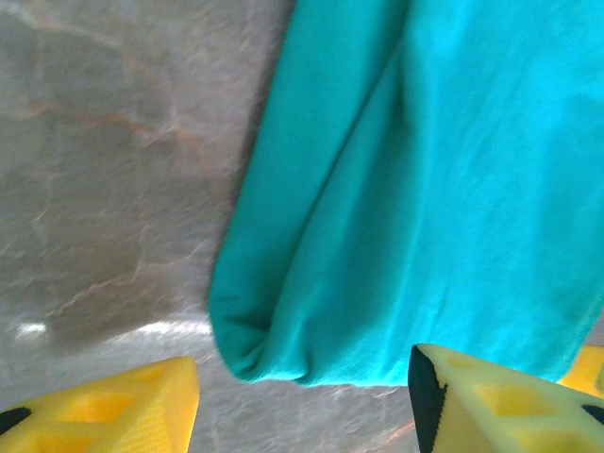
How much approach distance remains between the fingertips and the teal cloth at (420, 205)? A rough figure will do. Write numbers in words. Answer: thirty millimetres
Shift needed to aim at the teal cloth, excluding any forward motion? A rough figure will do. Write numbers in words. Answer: right: thirty-four millimetres, up: thirty-one millimetres
